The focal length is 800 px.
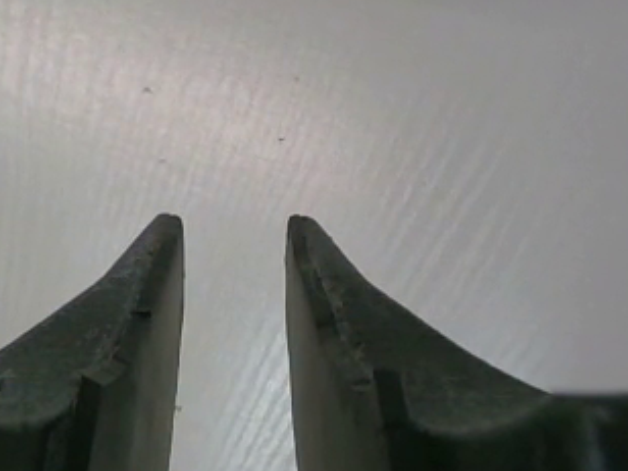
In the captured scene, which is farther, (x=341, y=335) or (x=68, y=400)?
(x=341, y=335)

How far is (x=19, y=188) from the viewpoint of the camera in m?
0.216

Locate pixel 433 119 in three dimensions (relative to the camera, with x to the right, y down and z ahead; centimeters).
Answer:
(2.8, -2.8, 19.3)

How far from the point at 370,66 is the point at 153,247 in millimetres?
85

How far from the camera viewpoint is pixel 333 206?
0.212 meters

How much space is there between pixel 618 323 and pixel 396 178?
78mm

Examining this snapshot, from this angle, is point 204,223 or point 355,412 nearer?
point 355,412

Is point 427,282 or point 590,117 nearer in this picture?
point 590,117

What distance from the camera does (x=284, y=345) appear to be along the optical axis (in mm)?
247

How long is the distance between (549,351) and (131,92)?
0.456 feet

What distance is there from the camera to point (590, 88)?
185mm

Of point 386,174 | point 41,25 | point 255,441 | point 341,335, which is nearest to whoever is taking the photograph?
point 341,335

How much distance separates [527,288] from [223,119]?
0.095 m

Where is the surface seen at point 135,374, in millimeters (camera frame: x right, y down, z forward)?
(-18, 14, 80)

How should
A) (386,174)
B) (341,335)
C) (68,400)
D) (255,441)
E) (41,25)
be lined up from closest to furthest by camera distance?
(68,400) < (341,335) < (41,25) < (386,174) < (255,441)

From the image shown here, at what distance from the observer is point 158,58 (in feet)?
0.614

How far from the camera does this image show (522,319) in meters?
0.232

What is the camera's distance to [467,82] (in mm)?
186

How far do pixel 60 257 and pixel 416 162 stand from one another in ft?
0.354

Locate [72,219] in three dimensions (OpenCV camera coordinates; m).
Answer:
(-0.069, -0.005, 0.222)

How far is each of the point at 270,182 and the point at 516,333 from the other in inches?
3.33

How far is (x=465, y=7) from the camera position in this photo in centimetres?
17.4

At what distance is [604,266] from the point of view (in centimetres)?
21.8
